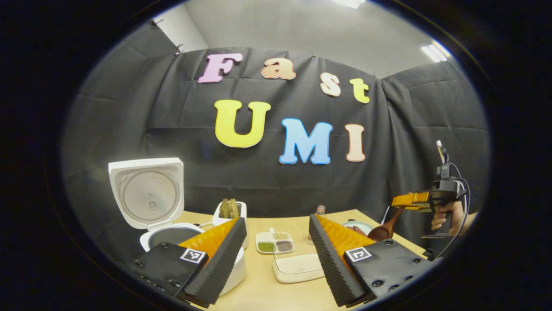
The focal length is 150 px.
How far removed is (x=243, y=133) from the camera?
2.833 ft

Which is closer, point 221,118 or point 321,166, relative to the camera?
point 221,118

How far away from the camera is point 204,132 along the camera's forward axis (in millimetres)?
806

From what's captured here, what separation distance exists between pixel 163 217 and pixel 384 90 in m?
1.662

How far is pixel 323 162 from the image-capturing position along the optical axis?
3.060ft

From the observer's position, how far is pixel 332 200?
955mm

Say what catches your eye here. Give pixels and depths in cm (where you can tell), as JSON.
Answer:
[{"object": "white rice cooker", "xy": [166, 235]}, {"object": "bread slices", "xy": [230, 213], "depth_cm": 54.2}, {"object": "spoon", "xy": [385, 229]}, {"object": "bottle", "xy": [320, 210], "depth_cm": 52.3}]

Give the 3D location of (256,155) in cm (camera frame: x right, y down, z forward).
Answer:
(-11.7, 0.1, 87.4)

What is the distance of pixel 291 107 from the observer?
901mm

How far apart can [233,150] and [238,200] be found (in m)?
0.366

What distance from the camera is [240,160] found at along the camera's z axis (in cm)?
85.7

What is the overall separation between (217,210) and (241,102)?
0.727 m

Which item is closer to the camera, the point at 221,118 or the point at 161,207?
the point at 161,207

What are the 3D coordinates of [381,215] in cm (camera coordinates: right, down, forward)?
(81.7, 52.6, 78.8)

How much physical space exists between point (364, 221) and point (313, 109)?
0.935 m

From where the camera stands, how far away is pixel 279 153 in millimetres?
895

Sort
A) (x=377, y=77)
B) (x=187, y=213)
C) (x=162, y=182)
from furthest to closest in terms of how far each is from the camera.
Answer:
1. (x=377, y=77)
2. (x=187, y=213)
3. (x=162, y=182)

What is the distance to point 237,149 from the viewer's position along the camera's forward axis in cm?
85.1
